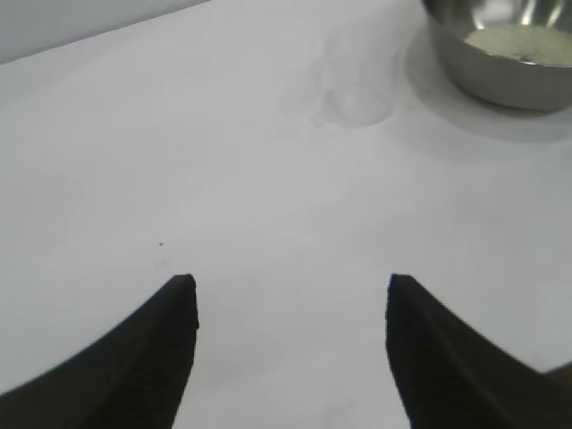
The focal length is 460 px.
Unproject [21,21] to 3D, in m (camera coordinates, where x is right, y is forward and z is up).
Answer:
(-0.323, 0.558, 0.218)

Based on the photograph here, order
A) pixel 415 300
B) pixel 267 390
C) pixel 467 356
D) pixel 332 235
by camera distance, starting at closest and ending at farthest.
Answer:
pixel 467 356 < pixel 415 300 < pixel 267 390 < pixel 332 235

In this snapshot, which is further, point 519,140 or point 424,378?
point 519,140

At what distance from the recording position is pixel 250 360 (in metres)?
0.340

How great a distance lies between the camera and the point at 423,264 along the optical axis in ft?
1.208

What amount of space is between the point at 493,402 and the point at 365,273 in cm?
30.4

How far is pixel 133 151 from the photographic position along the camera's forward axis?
0.472 metres

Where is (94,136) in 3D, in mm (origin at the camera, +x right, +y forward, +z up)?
(-209, 491, 70)

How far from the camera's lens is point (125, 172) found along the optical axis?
0.457 metres

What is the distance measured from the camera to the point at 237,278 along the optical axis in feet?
1.243

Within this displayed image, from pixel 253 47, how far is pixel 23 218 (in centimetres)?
30.6

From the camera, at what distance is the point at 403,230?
0.388 meters

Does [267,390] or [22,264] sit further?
[22,264]

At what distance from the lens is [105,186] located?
0.450 metres

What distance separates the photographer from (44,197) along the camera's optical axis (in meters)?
0.452

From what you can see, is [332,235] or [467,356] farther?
[332,235]

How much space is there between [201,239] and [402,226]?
0.173m

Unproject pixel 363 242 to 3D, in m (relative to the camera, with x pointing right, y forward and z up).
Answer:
(0.060, 0.385, -0.033)

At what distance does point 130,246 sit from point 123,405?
1.162 ft

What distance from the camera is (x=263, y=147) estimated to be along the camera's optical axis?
0.457 metres

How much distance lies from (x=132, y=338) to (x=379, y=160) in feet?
1.210

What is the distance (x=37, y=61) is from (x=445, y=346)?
24.90 inches

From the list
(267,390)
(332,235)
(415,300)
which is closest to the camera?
(415,300)
